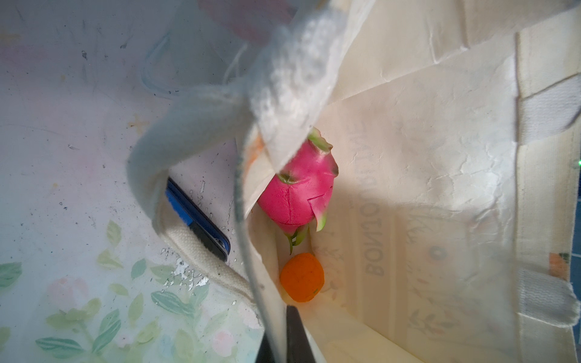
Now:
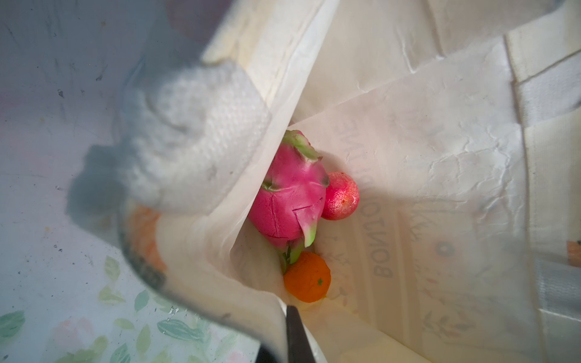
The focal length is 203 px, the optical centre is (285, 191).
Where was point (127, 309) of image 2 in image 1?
[124, 275]
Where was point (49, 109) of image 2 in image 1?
[71, 68]
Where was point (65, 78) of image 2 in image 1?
[90, 40]
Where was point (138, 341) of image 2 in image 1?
[131, 309]
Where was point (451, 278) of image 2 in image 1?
[436, 281]
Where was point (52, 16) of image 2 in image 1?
out of view
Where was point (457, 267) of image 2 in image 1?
[444, 271]
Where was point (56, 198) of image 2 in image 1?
[67, 156]
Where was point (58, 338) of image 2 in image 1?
[52, 295]
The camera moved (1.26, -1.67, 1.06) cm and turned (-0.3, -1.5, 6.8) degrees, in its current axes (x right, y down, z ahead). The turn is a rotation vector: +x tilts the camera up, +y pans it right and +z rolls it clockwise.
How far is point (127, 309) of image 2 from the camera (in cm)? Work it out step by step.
Same point in image 1: (124, 275)
Lens distortion: small, but non-square pixels can throw off triangulation
Depth ≈ 26.3 cm
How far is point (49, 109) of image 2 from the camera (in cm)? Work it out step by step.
Same point in image 1: (71, 68)
Lens distortion: small, but non-square pixels can throw off triangulation
Depth ≈ 22.7 cm
